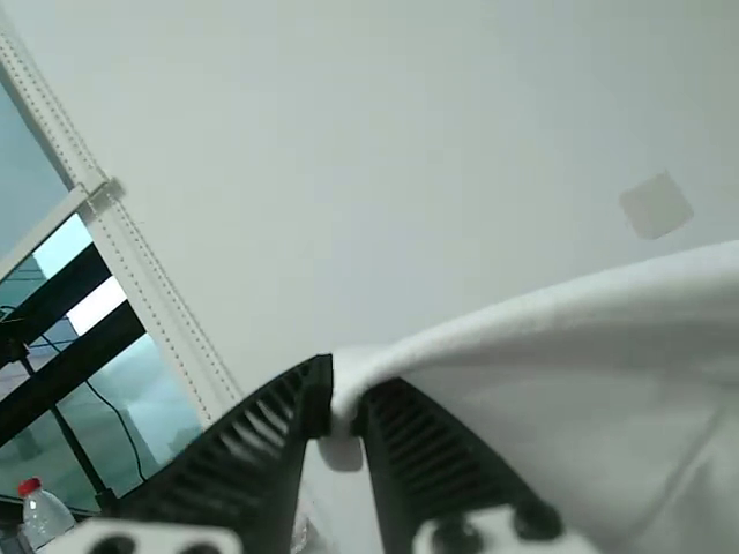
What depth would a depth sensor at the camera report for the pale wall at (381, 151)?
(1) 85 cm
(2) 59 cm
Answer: 2
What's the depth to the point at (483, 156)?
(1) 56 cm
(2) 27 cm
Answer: 1
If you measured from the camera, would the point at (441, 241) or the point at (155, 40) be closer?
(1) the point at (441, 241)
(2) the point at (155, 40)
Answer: 1
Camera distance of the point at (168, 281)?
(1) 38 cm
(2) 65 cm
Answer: 2
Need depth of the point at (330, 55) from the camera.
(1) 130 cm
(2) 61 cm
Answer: 2
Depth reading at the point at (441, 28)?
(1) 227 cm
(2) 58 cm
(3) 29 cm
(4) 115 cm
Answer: 2
